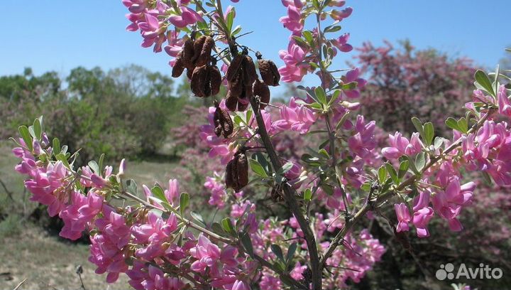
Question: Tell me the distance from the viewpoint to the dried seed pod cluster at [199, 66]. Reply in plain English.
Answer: The camera is 14.1 in from the dried seed pod cluster at [199, 66].

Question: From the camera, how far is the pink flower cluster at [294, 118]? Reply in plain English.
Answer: It's about 16.0 in away.

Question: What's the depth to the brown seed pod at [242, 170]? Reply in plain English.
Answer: Approximately 15.1 in.

